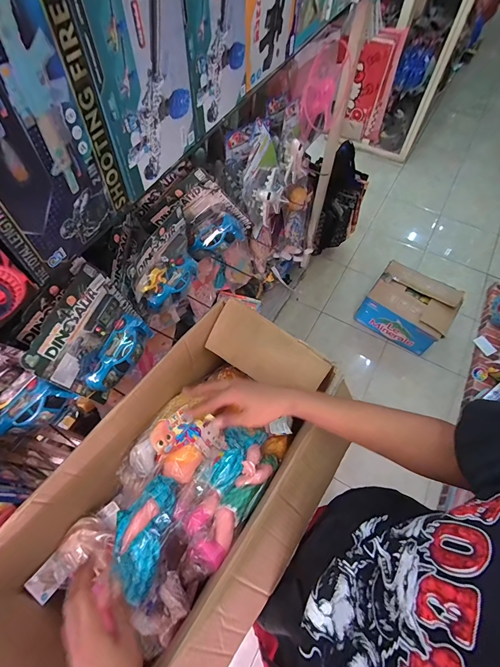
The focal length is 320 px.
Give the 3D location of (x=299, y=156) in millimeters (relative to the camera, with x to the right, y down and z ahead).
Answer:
(145, -520, 943)

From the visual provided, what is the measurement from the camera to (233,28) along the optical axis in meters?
0.52

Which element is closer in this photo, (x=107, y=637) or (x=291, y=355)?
(x=107, y=637)

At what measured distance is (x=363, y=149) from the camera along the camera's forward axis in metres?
2.32

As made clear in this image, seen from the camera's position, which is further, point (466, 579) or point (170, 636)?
point (170, 636)

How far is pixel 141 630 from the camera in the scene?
20.57 inches

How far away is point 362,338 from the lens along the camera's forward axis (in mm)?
1748

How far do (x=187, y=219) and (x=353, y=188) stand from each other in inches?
46.06

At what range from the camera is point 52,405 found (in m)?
0.56

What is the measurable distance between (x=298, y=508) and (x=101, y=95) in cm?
64.7

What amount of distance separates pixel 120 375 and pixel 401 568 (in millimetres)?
529

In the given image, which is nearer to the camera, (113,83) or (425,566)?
(425,566)

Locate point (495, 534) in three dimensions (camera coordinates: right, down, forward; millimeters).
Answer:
(192, 157, 251)

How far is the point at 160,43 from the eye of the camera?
40.5cm

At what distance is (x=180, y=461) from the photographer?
1.901ft

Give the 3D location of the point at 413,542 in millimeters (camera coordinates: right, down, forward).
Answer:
(162, 206, 317)

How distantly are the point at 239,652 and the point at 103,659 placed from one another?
1.09 meters

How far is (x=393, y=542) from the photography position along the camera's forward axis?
342 mm

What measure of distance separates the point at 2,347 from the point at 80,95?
360 millimetres

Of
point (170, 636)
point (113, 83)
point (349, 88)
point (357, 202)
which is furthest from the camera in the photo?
point (357, 202)

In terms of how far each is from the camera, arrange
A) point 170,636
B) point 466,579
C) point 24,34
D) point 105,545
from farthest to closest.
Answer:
point 105,545, point 170,636, point 24,34, point 466,579

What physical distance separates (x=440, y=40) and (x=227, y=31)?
2327 mm

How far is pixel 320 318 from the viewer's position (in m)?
1.83
